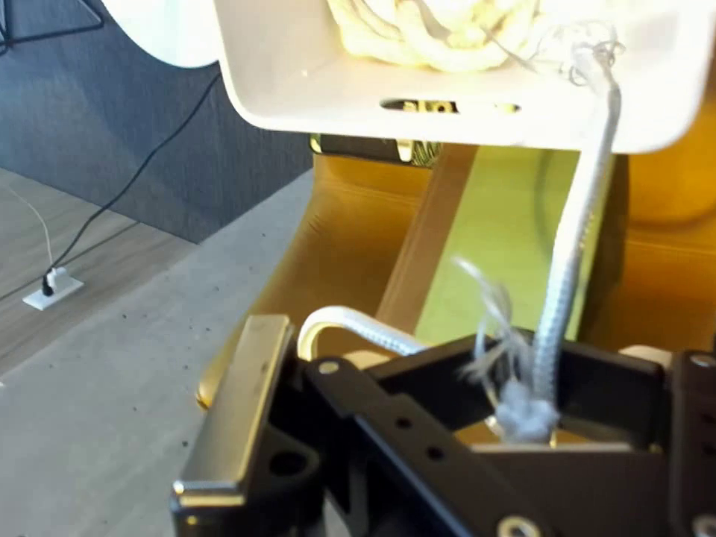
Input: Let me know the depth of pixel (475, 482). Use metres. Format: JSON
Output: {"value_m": 0.077}
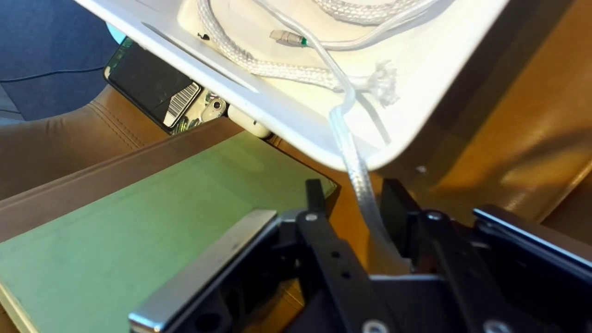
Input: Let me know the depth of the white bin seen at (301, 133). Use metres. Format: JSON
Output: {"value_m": 0.152}
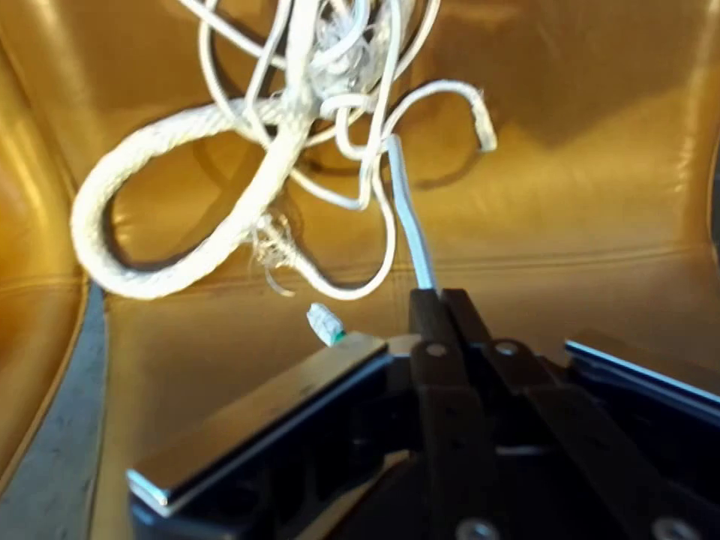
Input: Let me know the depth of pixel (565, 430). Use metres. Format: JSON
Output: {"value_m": 0.093}
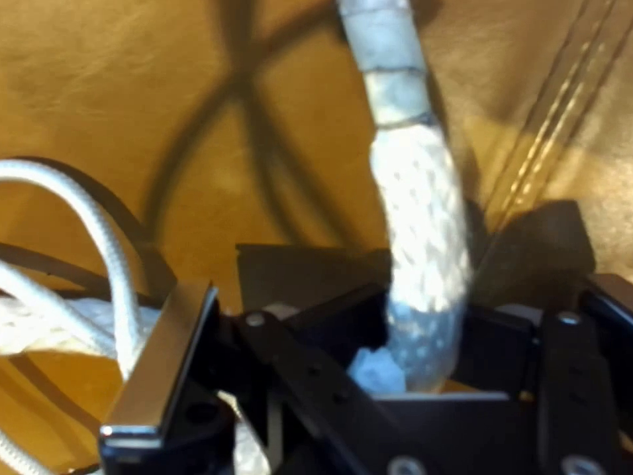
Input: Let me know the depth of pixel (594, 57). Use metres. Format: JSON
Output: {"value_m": 0.126}
